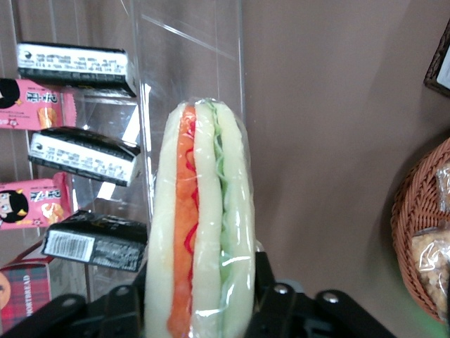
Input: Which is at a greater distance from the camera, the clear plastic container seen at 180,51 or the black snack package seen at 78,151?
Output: the clear plastic container
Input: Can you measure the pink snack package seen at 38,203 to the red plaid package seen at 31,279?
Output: 7.6 cm
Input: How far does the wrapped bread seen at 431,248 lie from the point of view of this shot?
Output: 35.0 cm
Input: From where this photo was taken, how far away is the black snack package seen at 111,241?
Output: 21.1 cm
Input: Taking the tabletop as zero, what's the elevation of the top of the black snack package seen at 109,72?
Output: 14.2 cm
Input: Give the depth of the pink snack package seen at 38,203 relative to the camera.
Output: 27.3 cm
